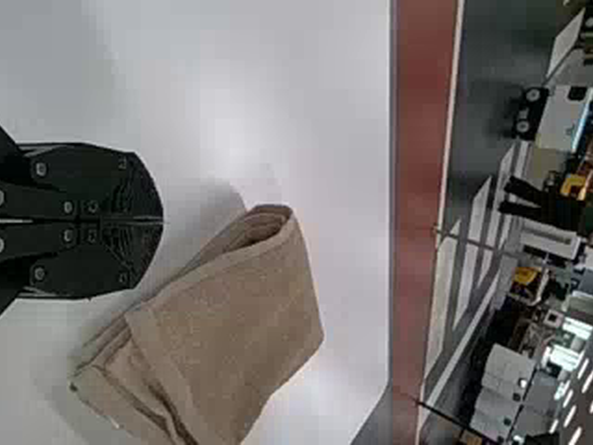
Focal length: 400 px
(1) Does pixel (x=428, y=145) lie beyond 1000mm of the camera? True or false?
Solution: True.
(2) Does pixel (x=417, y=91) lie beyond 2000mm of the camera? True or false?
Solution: True.
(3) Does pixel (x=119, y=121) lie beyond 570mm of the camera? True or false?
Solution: False.
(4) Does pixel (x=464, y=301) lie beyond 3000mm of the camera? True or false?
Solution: True.
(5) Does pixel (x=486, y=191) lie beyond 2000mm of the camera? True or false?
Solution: True.
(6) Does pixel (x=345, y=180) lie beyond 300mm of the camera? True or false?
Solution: True.
